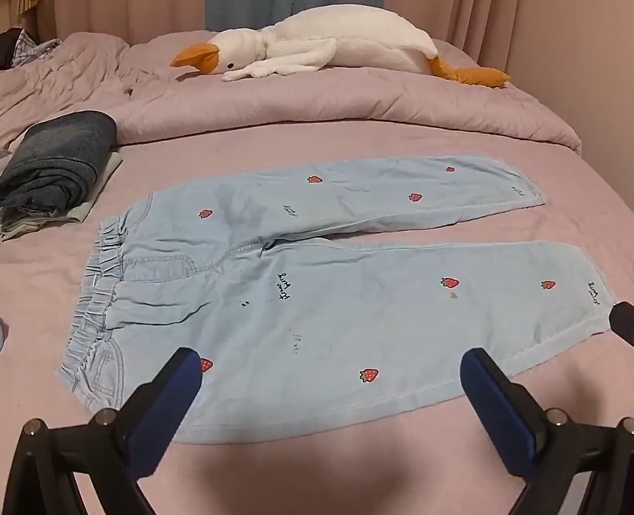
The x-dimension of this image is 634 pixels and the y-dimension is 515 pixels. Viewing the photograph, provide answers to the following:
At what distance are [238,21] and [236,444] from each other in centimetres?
130.6

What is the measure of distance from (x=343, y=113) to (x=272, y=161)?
19.8 cm

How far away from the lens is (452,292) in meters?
0.302

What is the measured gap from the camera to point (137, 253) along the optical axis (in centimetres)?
32.9

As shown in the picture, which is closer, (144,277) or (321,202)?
(144,277)

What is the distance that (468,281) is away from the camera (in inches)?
12.32

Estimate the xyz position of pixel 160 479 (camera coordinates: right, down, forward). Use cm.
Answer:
(-12.6, 17.1, 17.0)

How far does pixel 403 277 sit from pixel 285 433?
0.637 feet

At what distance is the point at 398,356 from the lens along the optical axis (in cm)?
25.4

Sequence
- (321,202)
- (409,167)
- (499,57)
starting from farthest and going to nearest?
1. (499,57)
2. (409,167)
3. (321,202)

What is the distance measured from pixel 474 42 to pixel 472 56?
7.4cm

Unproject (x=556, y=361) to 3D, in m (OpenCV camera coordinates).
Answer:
(0.253, 0.111, 0.240)

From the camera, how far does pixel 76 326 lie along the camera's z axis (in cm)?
25.4

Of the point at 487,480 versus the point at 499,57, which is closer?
the point at 487,480

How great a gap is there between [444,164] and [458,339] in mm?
331

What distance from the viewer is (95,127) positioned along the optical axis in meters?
0.394

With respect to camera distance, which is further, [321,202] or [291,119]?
[291,119]

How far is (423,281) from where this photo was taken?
0.312m

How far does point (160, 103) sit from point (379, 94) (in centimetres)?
43.5

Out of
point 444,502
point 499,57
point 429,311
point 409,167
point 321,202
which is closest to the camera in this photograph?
point 444,502

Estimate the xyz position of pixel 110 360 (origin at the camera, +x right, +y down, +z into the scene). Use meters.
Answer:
(-0.200, 0.097, 0.235)

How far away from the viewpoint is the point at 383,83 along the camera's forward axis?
0.564 m

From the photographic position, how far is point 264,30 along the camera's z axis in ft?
2.267
